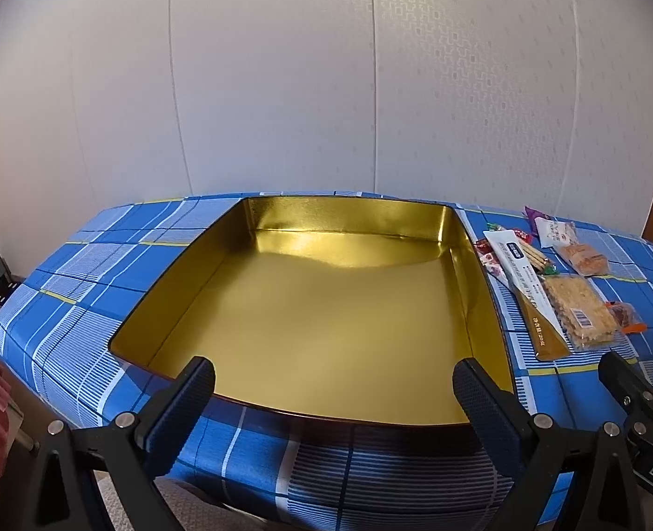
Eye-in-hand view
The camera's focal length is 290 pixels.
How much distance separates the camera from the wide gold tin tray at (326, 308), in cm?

27

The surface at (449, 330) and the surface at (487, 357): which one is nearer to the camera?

surface at (487, 357)

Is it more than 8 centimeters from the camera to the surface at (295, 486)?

yes

